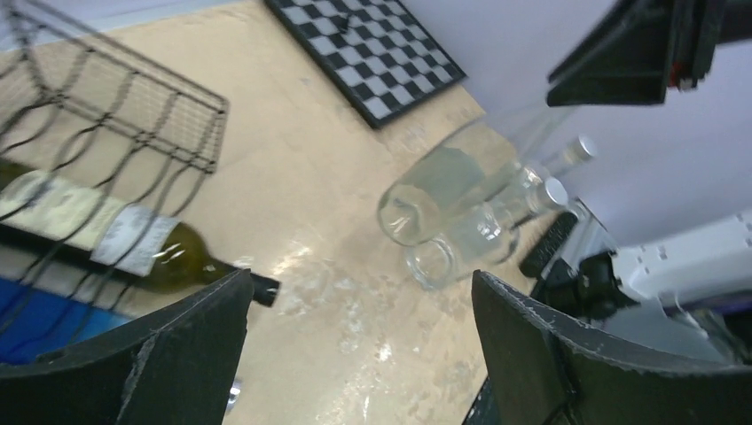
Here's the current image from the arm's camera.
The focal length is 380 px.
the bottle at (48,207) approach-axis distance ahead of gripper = 5.4 inches
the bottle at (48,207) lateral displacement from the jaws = left 10.7 inches
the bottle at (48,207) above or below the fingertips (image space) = above
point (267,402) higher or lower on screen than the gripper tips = lower
